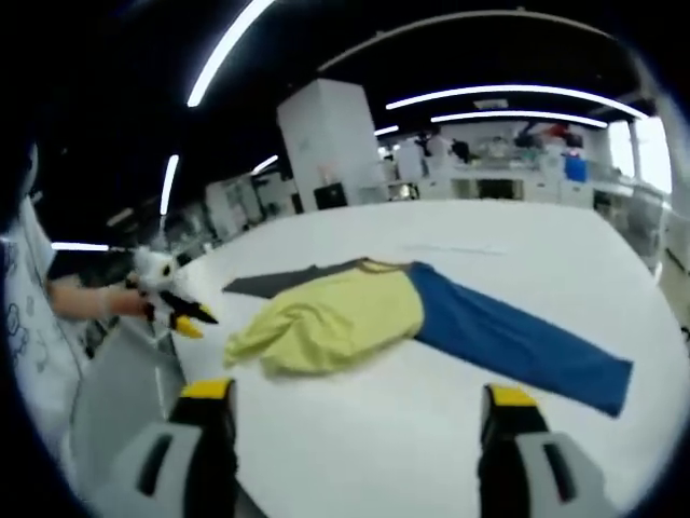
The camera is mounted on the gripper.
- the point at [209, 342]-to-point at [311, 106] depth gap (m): 2.06
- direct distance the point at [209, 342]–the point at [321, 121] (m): 3.08
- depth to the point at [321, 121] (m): 2.50
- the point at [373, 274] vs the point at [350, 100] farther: point at [350, 100]
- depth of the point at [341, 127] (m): 2.60
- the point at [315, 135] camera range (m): 2.66
